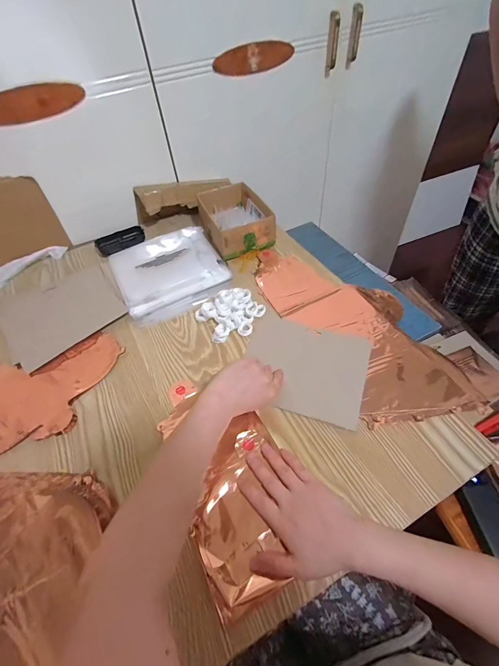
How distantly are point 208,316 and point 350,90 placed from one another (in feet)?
3.477

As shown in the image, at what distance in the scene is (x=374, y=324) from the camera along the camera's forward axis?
54.7 cm

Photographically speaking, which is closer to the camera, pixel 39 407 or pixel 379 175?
pixel 39 407

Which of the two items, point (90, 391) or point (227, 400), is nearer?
point (227, 400)

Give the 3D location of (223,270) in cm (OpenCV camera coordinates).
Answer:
(-5.4, -13.2, 66.3)

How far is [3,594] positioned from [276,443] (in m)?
0.345

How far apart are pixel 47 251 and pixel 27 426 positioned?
17.73 inches

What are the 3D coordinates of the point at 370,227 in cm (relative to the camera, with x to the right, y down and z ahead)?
(52.6, -46.0, 137.7)

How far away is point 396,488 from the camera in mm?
383

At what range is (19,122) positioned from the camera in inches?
23.21

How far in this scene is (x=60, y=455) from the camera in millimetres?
437

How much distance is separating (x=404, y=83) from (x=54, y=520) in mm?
1397

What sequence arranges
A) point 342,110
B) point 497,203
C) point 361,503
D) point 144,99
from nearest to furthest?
point 361,503, point 144,99, point 497,203, point 342,110

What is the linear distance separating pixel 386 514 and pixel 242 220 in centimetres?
63.8

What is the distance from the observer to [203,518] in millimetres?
372

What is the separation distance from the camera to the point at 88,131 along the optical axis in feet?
2.142

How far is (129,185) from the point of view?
75.5cm

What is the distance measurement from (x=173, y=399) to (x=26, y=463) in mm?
212

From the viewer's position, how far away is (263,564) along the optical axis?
337mm

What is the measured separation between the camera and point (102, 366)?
0.535m

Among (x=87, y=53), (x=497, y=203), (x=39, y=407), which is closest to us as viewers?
(x=39, y=407)

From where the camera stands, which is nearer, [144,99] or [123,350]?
[123,350]

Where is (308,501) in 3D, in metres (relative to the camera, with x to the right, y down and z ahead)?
(0.067, 0.191, 0.358)
